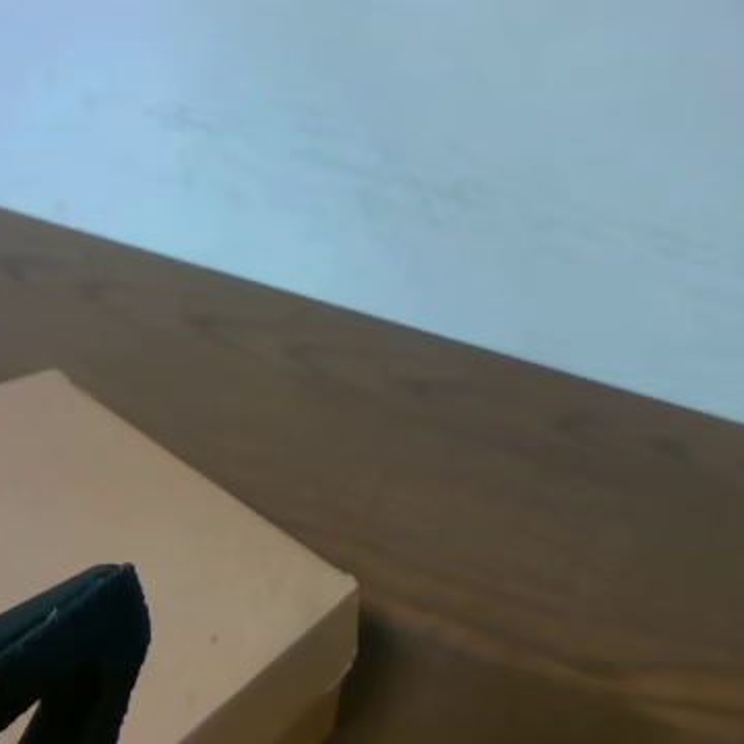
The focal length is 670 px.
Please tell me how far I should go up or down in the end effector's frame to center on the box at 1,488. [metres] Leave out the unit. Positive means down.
0.071

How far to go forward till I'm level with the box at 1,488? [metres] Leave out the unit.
0.131

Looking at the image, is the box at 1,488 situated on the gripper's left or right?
left

